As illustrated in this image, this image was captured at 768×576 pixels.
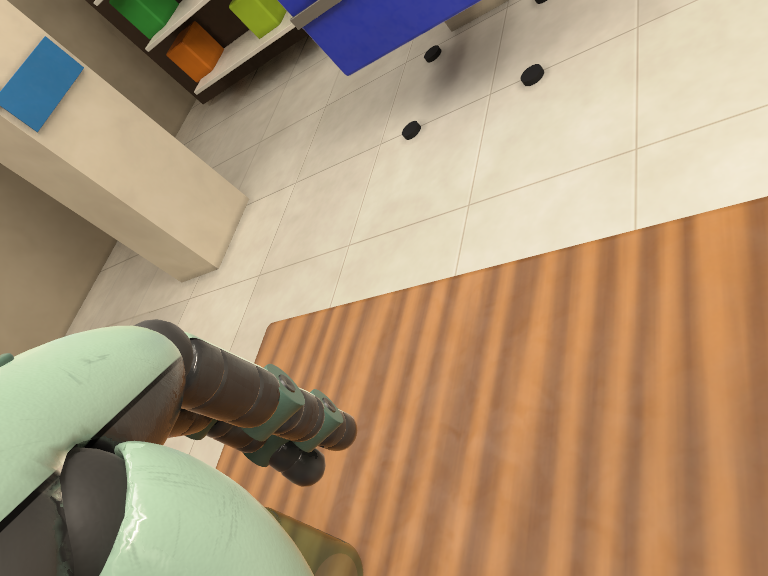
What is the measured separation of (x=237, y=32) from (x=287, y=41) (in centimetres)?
37.6

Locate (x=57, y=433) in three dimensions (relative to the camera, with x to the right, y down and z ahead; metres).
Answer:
(-0.037, 0.017, 0.072)

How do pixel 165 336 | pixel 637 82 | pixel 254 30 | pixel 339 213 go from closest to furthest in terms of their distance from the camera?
1. pixel 165 336
2. pixel 637 82
3. pixel 339 213
4. pixel 254 30

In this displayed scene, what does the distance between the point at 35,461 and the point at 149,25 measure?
16.058 ft

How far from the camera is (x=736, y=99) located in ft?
5.724

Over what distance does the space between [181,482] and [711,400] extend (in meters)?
0.507

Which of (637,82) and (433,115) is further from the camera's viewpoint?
(433,115)

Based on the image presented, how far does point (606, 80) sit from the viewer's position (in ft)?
7.050

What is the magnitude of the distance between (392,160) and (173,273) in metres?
1.490

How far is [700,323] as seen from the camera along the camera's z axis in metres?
0.533

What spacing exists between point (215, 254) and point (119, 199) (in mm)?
564

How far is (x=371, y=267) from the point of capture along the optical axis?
2.443 metres

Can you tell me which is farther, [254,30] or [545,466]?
[254,30]

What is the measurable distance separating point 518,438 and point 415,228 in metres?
1.847

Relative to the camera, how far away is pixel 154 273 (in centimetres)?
395.1

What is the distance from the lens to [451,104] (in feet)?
8.960

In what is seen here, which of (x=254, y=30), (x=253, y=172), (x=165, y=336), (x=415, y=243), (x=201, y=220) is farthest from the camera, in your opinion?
(x=254, y=30)

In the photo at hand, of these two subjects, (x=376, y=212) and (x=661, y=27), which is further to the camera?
(x=376, y=212)

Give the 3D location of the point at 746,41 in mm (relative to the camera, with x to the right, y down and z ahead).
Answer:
(1059, -720, 1838)

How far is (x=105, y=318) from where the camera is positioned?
4.079 metres

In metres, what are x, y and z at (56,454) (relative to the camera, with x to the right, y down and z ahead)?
(-0.036, 0.018, 0.070)

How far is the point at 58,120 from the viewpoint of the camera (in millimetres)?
2854

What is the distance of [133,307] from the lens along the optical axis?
3862 mm
